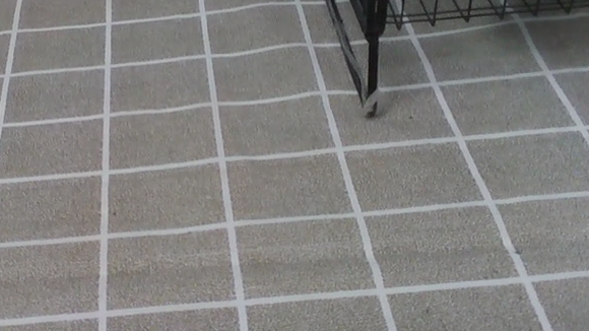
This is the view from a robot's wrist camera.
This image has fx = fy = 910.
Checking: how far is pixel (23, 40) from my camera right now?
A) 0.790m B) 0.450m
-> B
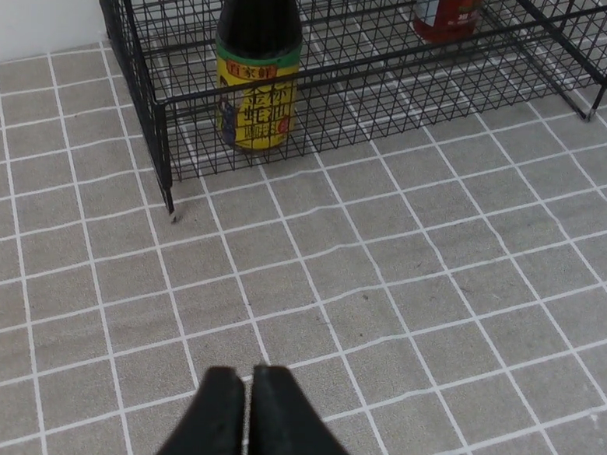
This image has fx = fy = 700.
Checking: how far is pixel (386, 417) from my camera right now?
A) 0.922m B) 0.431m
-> B
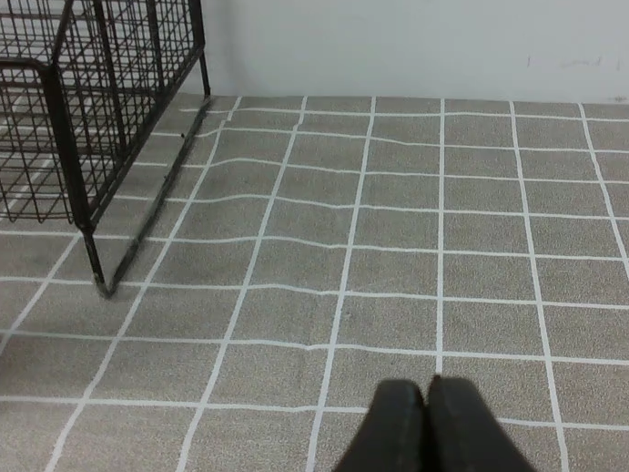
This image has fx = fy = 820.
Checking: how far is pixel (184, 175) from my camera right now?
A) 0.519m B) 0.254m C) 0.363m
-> A
